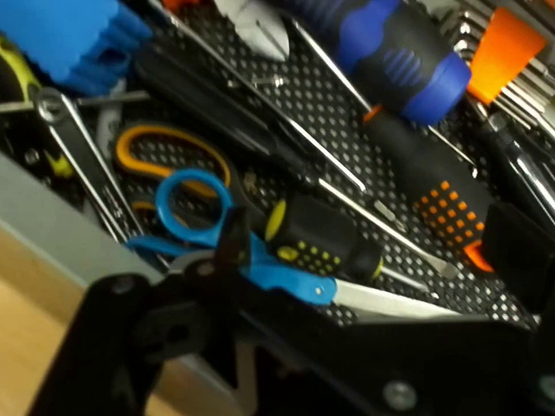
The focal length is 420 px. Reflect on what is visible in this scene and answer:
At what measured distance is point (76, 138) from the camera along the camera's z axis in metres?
0.243

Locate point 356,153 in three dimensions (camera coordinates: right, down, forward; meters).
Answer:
(0.050, -0.035, 0.267)

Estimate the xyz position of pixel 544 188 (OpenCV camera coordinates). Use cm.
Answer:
(16.5, -1.2, 25.2)

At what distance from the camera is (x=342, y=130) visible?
265 mm

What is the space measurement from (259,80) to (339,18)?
6.4 centimetres

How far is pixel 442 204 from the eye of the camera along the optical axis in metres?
0.249

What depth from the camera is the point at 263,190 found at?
267mm

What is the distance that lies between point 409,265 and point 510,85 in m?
0.127

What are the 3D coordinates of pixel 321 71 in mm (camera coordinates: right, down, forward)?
(28, -86, 266)

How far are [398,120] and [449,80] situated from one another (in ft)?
0.120

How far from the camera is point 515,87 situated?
247 millimetres

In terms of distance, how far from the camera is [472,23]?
238 mm

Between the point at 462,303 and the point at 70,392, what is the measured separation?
25.6 centimetres

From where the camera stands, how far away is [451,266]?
0.269m

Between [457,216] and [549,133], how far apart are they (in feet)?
0.260

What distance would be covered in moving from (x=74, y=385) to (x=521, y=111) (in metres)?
0.269

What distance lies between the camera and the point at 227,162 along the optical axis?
25.8 cm

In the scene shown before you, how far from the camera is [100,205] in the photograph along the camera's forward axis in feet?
0.813
